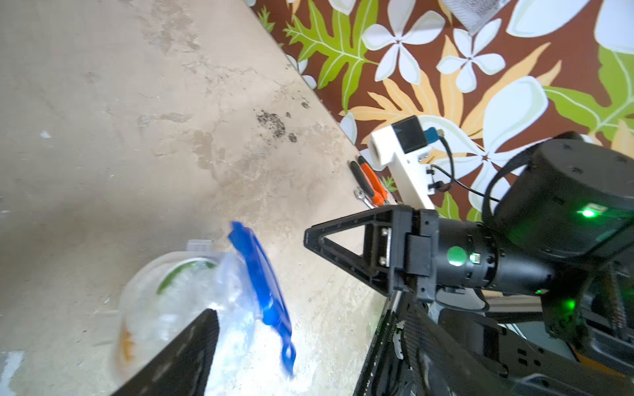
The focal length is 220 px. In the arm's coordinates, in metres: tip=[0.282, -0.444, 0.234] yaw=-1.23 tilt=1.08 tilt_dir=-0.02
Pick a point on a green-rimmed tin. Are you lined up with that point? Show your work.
Green-rimmed tin: pixel (181, 268)
Going straight down, the gripper lands at: (211, 323)
Offset right in the image: about -0.052 m
Offset up in the image: about 0.027 m
Image right, in the arm's axes = (cos(yaw), sin(yaw)) = (cos(-1.23), sin(-1.23)) = (0.334, -0.942)
Image up, in the arm's axes = (-sin(yaw), cos(yaw)) = (0.942, 0.334)
Move = offset right * image right + offset up * image up = -0.052 * (0.334, -0.942) + 0.027 * (0.942, 0.334) = (0.008, 0.058) m
Goal = tip + move = (0.282, -0.444) + (0.008, 0.058) = (0.290, -0.386) m
Length of the move = sqrt(0.008^2 + 0.058^2) = 0.059 m
Lined up (within 0.02 m)? 0.059 >= 0.02, so no
